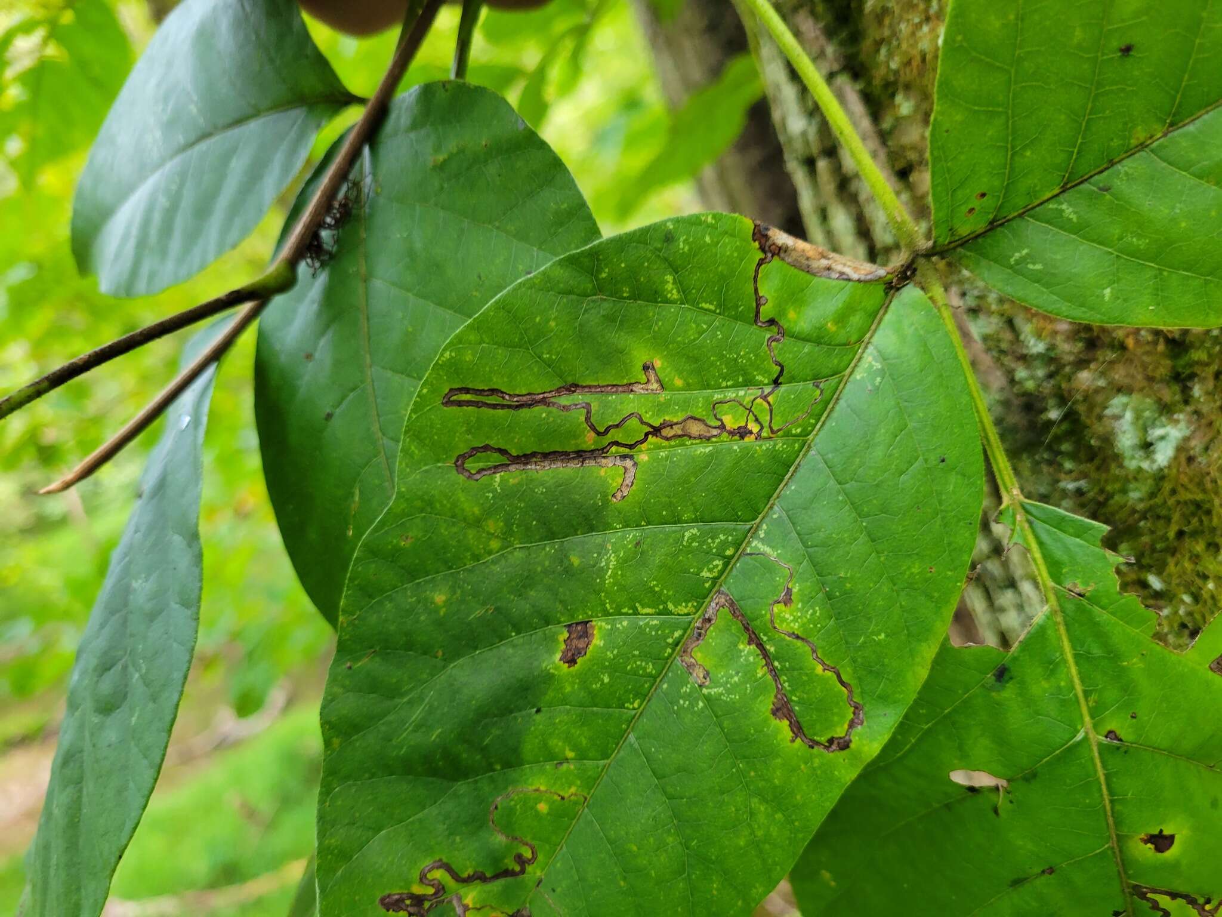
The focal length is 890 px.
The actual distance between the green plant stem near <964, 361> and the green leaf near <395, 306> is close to 7.7 cm.
